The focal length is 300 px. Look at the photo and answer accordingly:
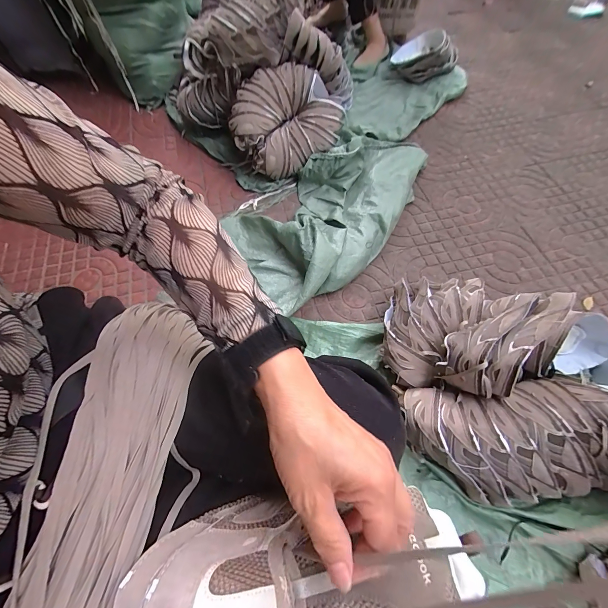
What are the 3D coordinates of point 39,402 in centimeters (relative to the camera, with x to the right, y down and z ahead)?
(-20.0, 7.5, 22.6)

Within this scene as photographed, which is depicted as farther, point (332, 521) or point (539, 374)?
point (539, 374)

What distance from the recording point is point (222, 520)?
0.261 m

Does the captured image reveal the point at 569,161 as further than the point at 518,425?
Yes

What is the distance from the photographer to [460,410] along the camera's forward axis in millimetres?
590

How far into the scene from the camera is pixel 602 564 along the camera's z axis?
0.553 metres

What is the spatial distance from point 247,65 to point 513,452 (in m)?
1.275

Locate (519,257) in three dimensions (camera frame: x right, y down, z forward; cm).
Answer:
(65.7, -14.2, 91.0)

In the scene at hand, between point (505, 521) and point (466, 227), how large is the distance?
0.789 metres

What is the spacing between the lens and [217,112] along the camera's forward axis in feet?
3.652

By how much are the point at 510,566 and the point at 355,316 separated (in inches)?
23.45

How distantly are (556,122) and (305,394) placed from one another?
143.0cm

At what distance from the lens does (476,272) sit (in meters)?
0.890

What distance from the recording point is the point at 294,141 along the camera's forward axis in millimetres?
1031

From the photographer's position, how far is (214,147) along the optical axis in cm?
119.4

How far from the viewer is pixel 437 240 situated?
956 millimetres

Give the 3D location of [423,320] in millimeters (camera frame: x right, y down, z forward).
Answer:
(268, 36, 671)

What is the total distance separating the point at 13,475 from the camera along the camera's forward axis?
20.5 centimetres

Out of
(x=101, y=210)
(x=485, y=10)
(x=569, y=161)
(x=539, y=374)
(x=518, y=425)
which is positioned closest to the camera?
(x=101, y=210)

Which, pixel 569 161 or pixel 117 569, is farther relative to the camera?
pixel 569 161

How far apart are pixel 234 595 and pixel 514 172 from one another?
1308 mm

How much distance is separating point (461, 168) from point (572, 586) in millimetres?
1154

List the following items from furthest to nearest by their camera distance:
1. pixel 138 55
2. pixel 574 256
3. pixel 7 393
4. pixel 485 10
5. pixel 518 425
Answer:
pixel 485 10, pixel 138 55, pixel 574 256, pixel 518 425, pixel 7 393
